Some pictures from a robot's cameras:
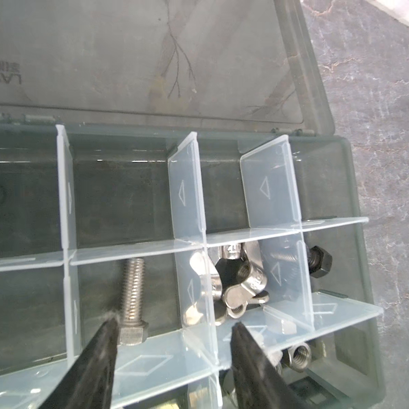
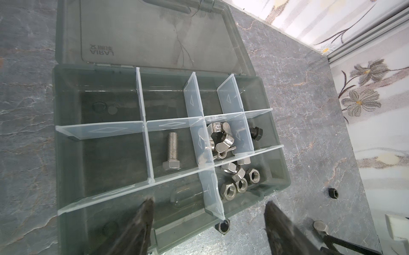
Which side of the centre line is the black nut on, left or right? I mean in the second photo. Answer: right
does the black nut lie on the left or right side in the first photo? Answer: right
